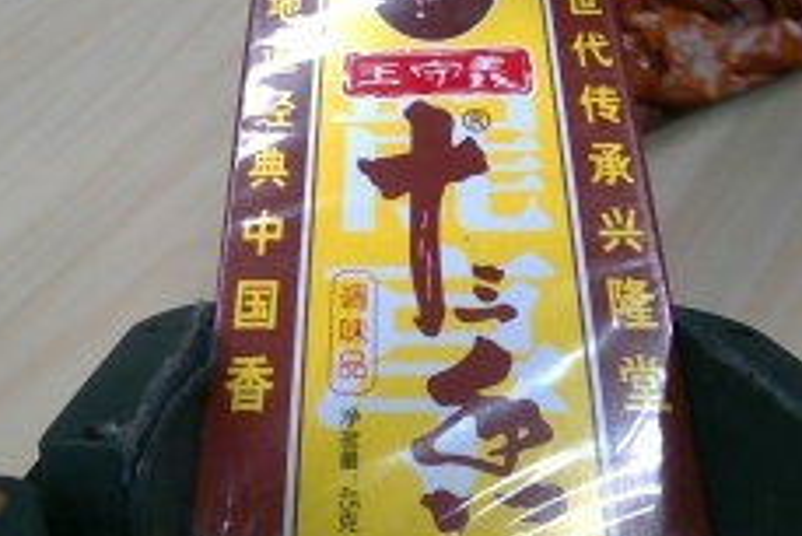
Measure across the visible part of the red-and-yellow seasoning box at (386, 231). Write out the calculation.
True size ≈ 5.2 cm
Endpoints: (225, 231), (653, 231)
Size in the image = 653 - 225 = 428 px
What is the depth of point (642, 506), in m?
0.079
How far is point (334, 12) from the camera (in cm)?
10.9
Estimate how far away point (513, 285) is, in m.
0.090
